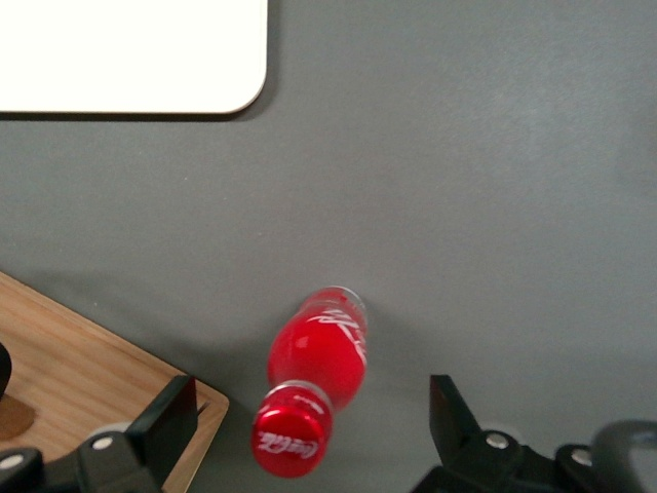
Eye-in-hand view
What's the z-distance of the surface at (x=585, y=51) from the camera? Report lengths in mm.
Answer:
297 mm.
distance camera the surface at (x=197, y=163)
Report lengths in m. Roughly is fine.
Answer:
It's 0.32 m away.
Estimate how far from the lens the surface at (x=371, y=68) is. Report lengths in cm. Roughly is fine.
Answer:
31 cm.
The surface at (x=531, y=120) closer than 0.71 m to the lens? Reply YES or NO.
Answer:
YES.
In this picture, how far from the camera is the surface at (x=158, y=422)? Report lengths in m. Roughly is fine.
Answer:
The camera is 0.11 m from the surface at (x=158, y=422).
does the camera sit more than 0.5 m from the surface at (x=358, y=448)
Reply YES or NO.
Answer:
NO.
